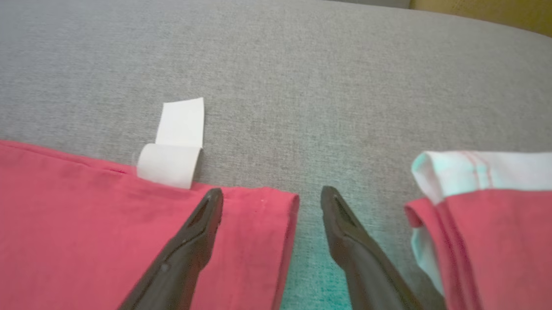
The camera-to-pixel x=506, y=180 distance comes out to 0.077 m.
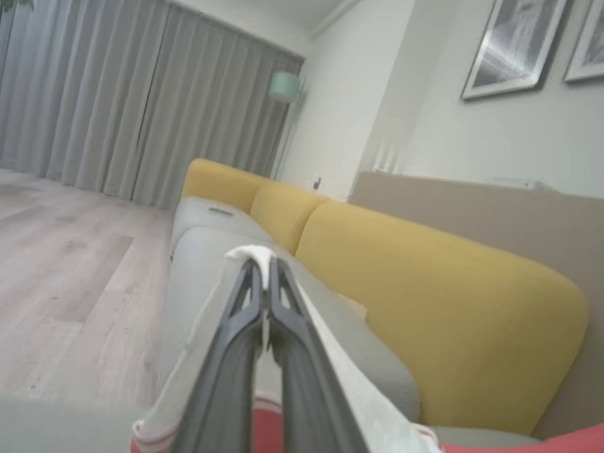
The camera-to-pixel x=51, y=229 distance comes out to 1.731 m.
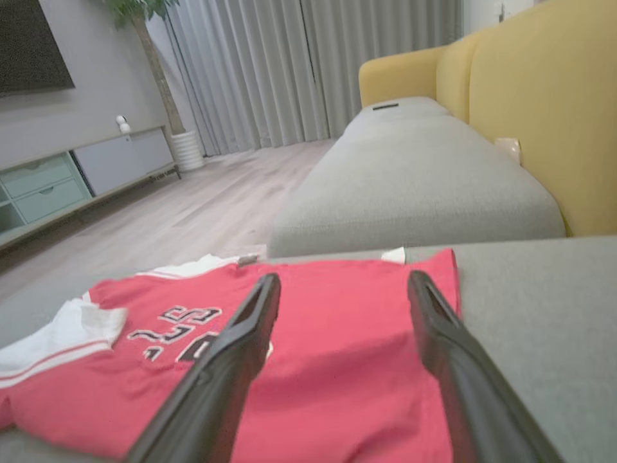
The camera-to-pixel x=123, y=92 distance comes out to 3.094 m.
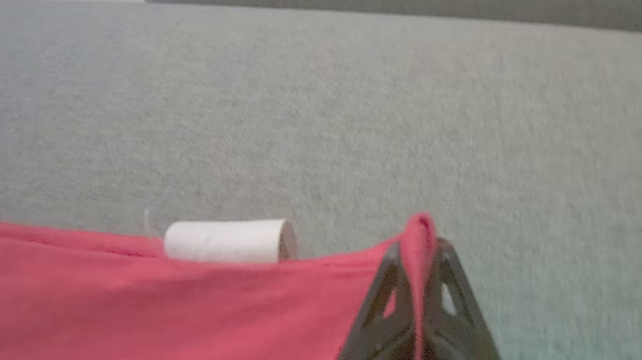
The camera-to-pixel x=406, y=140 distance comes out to 0.197 m.
